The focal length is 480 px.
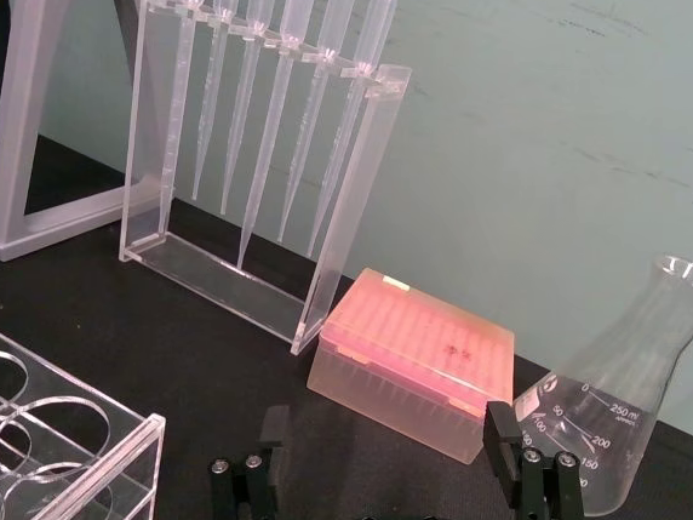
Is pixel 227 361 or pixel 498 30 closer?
pixel 227 361

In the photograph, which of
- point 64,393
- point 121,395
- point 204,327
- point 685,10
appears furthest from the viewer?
point 685,10

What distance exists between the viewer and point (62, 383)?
0.523 ft

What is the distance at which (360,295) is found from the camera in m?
0.308

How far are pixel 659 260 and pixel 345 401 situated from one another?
0.191 metres

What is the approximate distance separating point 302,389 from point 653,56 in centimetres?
53.9

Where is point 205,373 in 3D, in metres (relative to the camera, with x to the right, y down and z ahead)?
(-0.085, 0.069, 0.288)

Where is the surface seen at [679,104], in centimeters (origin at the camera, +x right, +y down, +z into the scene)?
(38.1, -17.8, 54.2)

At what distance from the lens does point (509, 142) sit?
0.621 meters

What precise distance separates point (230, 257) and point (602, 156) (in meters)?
0.474

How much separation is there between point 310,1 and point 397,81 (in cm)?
6.7

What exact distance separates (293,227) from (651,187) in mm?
505

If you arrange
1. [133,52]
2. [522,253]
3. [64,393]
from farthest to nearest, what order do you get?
1. [522,253]
2. [133,52]
3. [64,393]

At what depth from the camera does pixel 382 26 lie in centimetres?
24.8

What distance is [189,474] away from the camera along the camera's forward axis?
230 millimetres

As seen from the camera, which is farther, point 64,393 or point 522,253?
point 522,253

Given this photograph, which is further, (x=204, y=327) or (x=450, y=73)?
(x=450, y=73)

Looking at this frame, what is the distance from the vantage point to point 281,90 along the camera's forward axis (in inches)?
11.12

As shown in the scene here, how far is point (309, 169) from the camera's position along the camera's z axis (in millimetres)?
731

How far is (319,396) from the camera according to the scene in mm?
295

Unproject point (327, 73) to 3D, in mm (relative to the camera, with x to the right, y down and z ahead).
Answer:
(-10, -104, 267)

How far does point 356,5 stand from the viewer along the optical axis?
623 mm

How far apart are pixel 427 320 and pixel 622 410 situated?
0.115 metres
